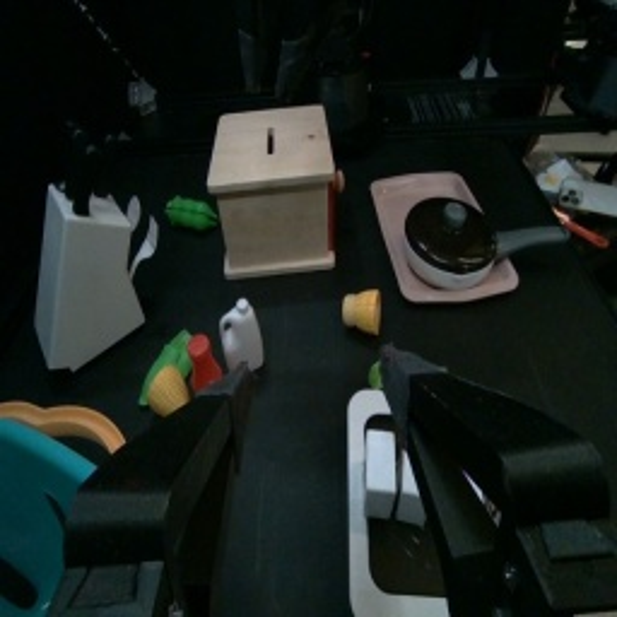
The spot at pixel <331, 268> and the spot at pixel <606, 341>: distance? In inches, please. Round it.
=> 13 inches
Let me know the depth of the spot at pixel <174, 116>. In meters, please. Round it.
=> 0.77 meters
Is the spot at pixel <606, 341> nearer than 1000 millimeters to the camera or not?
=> Yes
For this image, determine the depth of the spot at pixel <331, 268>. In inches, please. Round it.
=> 20 inches
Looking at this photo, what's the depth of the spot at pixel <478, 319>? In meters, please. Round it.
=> 0.45 meters
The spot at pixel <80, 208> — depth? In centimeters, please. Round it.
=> 37 centimeters
